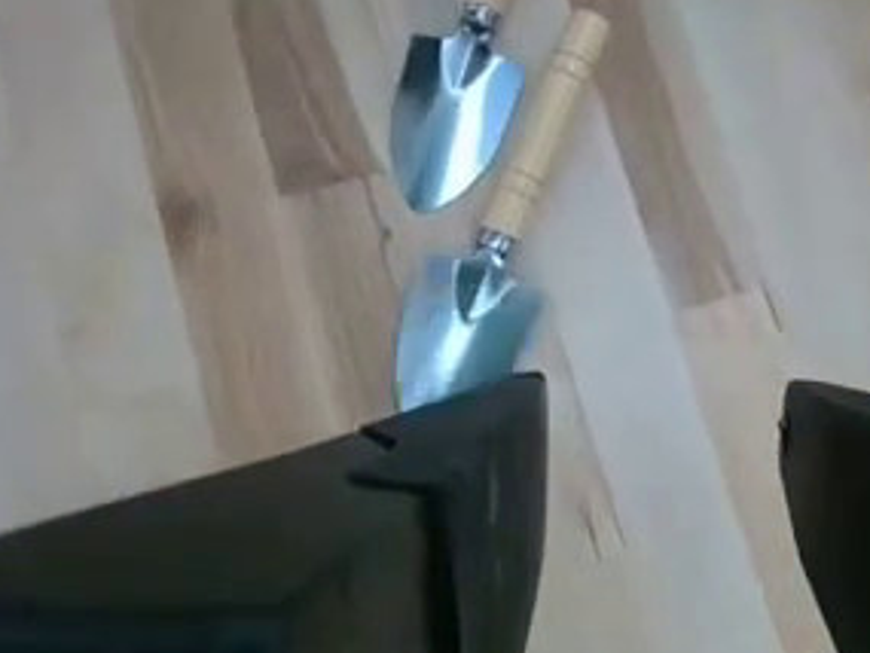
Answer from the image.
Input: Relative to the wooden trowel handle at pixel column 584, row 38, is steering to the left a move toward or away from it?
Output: away from
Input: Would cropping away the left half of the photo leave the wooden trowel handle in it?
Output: yes
